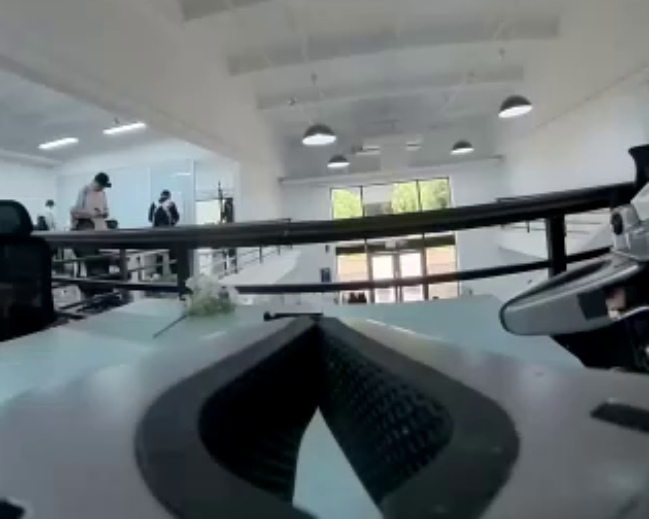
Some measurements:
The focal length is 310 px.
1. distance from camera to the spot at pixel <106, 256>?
About 3.27 m
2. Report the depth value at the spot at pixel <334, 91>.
About 5.42 m
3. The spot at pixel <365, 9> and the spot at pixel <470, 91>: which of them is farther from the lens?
The spot at pixel <470, 91>
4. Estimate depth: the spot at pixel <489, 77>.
About 4.96 m
